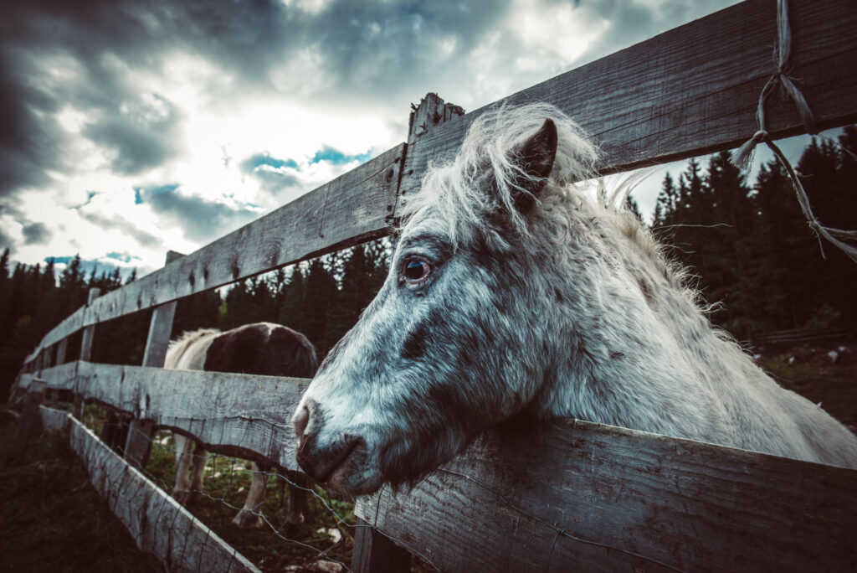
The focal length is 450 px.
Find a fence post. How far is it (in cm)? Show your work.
Location: (153, 360)
Endpoints: (135, 467), (174, 250)
Size in the image = sqrt((174 - 135)^2 + (467 - 250)^2) = 220 px
Real size ≈ 110.0 cm
Depth = focal length * real size / size in the image = 450 * 110.0 / 220 = 225.0 cm
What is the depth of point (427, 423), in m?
0.791
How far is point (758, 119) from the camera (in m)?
0.693
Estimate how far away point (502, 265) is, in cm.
85.1
